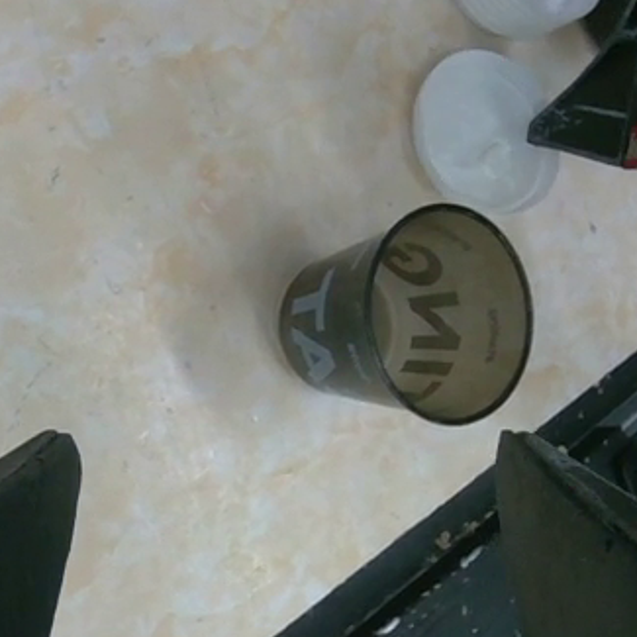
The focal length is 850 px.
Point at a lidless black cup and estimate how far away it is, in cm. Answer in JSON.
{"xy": [406, 320], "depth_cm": 40.0}
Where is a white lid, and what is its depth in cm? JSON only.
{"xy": [481, 100], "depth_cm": 47.8}
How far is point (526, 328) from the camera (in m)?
0.359
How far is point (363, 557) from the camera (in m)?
0.425
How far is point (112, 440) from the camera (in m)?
0.361
